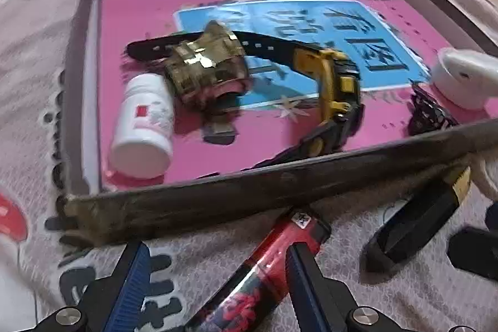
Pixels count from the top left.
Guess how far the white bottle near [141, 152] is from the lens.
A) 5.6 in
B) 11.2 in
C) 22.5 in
A

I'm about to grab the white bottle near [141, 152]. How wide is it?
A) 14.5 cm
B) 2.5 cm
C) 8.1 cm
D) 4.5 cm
B

